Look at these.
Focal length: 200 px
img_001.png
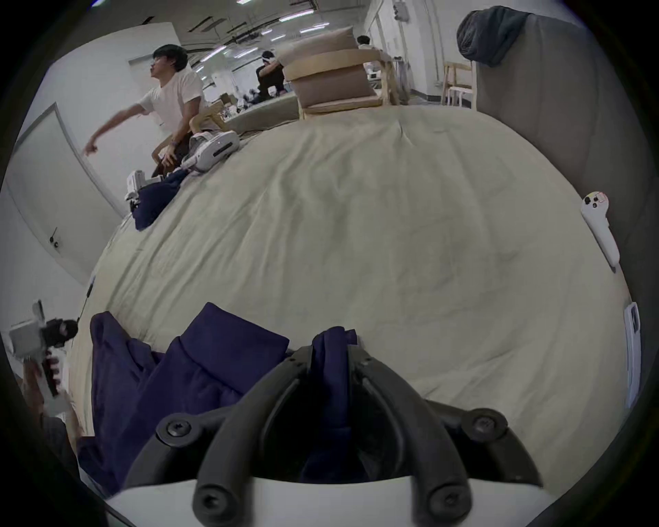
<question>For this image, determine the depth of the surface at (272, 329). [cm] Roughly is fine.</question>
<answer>15 centimeters.</answer>
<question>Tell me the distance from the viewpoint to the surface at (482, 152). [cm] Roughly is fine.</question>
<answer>24 centimeters.</answer>
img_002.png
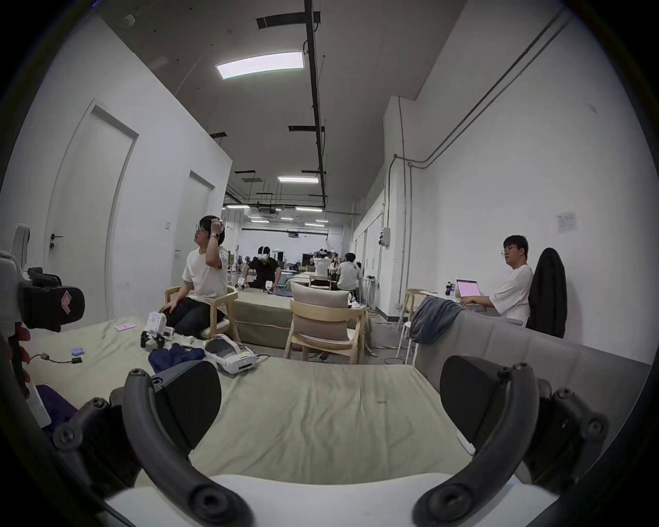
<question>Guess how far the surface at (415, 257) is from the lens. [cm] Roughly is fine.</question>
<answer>348 centimeters.</answer>
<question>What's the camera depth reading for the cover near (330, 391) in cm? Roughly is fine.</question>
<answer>68 centimeters.</answer>
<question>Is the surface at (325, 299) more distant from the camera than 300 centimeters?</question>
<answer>No.</answer>
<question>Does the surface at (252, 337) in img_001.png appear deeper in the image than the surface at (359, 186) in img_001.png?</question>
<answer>No.</answer>
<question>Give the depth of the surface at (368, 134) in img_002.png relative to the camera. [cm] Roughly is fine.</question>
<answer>539 centimeters.</answer>
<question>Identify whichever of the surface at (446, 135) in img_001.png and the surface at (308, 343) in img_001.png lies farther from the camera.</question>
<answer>The surface at (446, 135) in img_001.png.</answer>
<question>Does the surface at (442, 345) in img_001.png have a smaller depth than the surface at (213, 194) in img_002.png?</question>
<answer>Yes.</answer>
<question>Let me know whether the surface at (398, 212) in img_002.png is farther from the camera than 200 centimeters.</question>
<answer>Yes.</answer>
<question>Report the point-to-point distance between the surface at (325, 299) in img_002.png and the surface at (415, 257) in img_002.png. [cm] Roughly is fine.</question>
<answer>281 centimeters.</answer>
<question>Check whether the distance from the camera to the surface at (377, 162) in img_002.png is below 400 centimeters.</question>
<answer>No.</answer>
